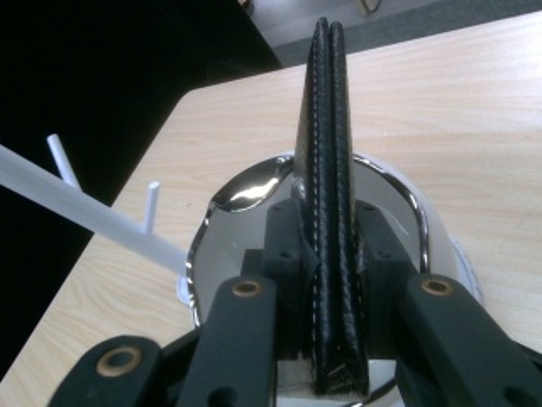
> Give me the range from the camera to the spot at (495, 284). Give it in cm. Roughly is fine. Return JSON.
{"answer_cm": 21}
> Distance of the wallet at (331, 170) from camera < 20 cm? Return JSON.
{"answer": true}
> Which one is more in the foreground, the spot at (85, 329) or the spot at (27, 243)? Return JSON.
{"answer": "spot at (85, 329)"}
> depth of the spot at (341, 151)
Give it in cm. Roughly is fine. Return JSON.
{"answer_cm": 9}
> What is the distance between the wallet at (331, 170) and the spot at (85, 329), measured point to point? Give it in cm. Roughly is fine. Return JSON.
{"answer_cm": 43}
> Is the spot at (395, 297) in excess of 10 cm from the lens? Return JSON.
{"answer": false}
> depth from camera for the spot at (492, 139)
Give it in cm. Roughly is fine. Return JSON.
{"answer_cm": 25}
